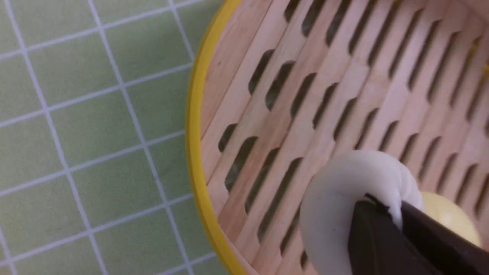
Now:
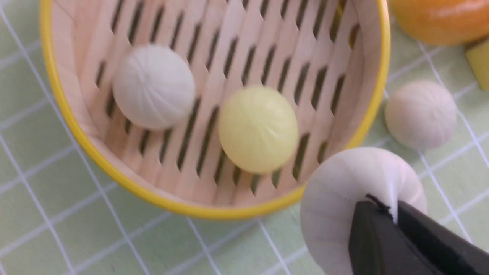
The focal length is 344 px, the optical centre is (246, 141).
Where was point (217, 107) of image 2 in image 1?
hidden
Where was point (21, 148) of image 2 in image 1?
[95, 198]
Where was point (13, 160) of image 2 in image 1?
[83, 212]
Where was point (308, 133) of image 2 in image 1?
hidden
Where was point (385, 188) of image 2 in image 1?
moved
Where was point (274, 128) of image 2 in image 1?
hidden
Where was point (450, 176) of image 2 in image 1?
out of view
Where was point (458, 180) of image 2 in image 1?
out of view
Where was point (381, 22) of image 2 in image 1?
out of view
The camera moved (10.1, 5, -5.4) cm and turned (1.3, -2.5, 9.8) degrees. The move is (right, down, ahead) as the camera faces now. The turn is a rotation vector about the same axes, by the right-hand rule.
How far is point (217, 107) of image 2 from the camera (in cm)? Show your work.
Match in image 1: hidden, so can't triangulate
Estimated depth: about 25.7 cm
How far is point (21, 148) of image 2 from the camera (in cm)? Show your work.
Match in image 1: (95, 198)
Lens distortion: small
With the camera's turn undone = (95, 198) rotated by (-1.3, 2.5, -9.8) degrees = (124, 228)
Shift in x = 124 - 21 = 103 px
Pixels from centre = 124 - 246 = -122 px
Depth = (focal length * move right - pixels from centre * move ahead) / shift = (344 * 10.1 - (-122) * (-5.4)) / 103 = (3474.4 - 658.8) / 103 = 2815.6 / 103 = 27.3 cm
